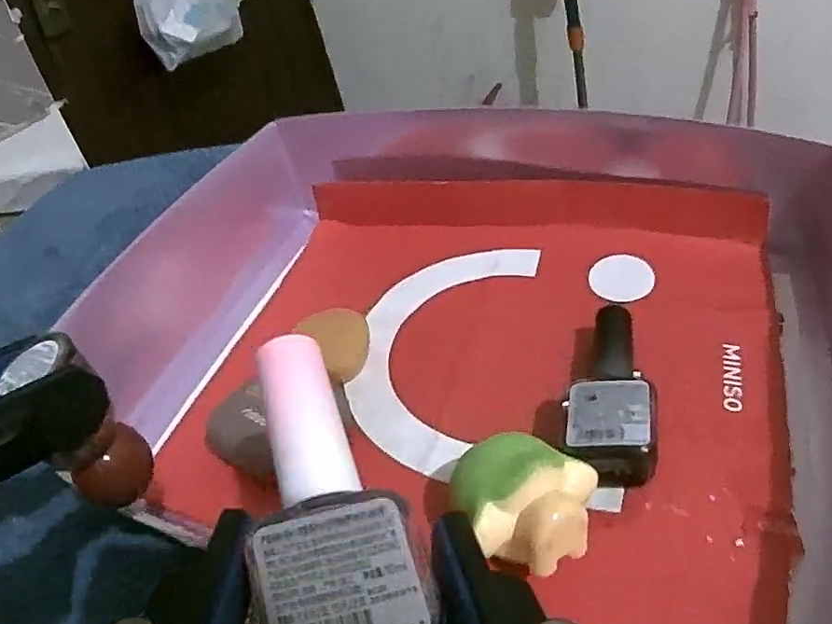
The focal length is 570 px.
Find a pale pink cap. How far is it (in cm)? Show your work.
Pixel: (306, 435)
Edges: (267, 425), (338, 409)
Apparent size = sqrt((338 - 267)^2 + (425 - 409)^2) = 73 px
Actual size: about 1.7 cm
Depth = focal length * actual size / apparent size = 570 * 1.7 / 73 = 13.3 cm
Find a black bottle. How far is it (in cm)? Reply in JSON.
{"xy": [612, 405], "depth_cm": 18.0}
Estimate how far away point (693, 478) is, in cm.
17.2
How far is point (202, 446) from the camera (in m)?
0.247
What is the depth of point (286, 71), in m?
1.269
